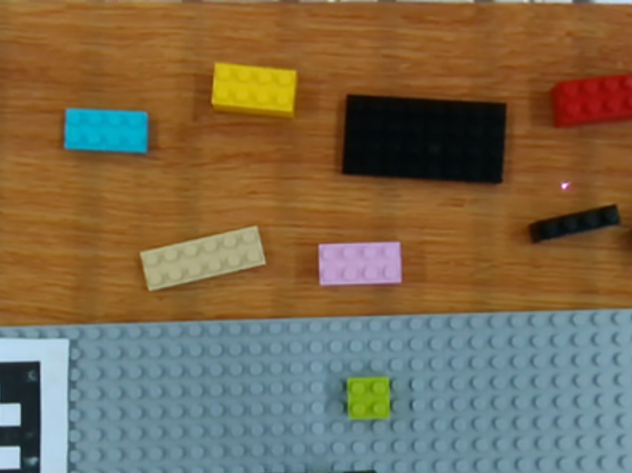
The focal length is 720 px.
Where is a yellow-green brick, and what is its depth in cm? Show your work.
Location: (368, 398)
Edges: (368, 377), (368, 419)
Span in pixels = 419 - 377 = 42 px
Actual span: about 1.6 cm
Depth = focal length * actual span / span in pixels = 720 * 1.6 / 42 = 27.4 cm
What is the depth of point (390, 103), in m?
0.289
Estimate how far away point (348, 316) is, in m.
0.290
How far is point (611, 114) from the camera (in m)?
0.283
